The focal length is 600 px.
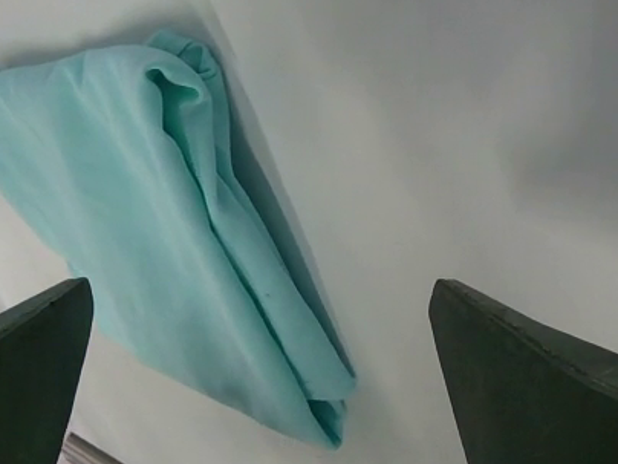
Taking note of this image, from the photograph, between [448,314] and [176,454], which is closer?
[448,314]

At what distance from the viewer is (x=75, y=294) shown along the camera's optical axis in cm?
11.6

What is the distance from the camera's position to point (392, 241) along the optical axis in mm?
210

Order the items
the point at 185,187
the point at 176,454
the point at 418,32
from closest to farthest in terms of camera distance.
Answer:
1. the point at 418,32
2. the point at 185,187
3. the point at 176,454

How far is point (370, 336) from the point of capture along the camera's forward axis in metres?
0.252

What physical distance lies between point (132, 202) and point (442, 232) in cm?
15.9

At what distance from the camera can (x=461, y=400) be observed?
124 millimetres

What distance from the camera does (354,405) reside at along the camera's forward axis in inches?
11.55

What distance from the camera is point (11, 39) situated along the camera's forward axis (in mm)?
308

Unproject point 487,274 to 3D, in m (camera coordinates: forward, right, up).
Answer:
(0.192, 0.055, -0.013)

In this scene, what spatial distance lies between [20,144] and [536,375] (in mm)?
308

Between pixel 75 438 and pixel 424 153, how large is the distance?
86.5 cm

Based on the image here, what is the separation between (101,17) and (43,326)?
0.607 ft

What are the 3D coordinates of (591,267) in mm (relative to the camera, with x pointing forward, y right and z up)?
(167, 76, -9)

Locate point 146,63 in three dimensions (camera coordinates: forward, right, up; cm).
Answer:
(20.0, -5.6, 5.8)

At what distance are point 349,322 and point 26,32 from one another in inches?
8.62

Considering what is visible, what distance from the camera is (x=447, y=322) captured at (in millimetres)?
129

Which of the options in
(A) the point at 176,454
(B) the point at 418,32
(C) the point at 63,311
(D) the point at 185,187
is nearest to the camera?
(C) the point at 63,311

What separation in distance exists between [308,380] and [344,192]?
0.101 metres

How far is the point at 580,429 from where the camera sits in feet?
0.264

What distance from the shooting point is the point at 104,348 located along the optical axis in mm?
536

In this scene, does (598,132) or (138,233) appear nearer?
(598,132)

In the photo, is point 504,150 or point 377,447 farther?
point 377,447
